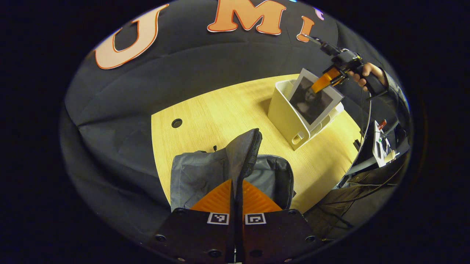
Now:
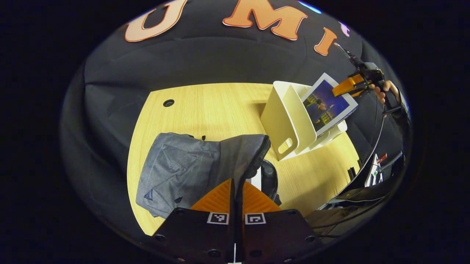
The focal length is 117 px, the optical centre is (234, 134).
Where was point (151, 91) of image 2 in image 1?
[151, 114]
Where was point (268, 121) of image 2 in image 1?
[275, 116]
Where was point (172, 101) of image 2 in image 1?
[179, 120]
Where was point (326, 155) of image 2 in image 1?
[332, 134]
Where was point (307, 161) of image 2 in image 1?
[317, 144]
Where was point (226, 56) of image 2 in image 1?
[217, 63]
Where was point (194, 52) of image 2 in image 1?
[185, 67]
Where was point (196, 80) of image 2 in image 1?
[194, 92]
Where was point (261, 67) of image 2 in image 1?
[252, 66]
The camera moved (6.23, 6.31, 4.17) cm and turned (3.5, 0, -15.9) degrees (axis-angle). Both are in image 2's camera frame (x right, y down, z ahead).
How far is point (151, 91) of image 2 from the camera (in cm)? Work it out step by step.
Match in image 1: (151, 114)
Lens distortion: too large to triangulate
Depth by eye ~ 52.4 cm
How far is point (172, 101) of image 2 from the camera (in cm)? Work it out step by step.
Match in image 1: (179, 120)
Lens distortion: too large to triangulate
Depth by eye ~ 51.6 cm
